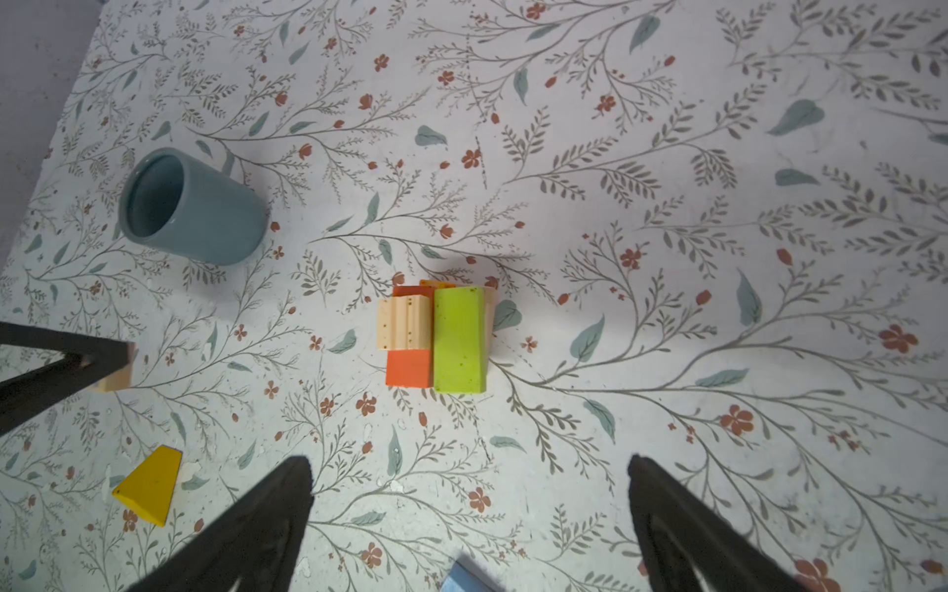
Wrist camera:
Which sideways move, left or right, gets the gripper away from the orange block at pixel (x=410, y=366)? Answer: right
Gripper fingertips to the green block at pixel (x=459, y=303), straight line: more than 0.05m? Answer: Yes.
Moving 0.05m along the pointing direction, do the gripper's fingertips overshoot the orange block at pixel (x=410, y=366)? Answer: No.
